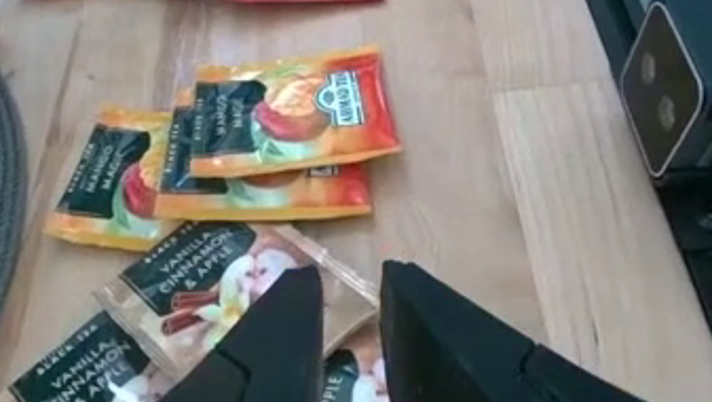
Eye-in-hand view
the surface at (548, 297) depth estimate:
22.0 cm
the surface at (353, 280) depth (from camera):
22.2 cm
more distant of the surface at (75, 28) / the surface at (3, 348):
the surface at (75, 28)
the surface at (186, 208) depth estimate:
24.1 cm
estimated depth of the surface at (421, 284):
9.8 cm
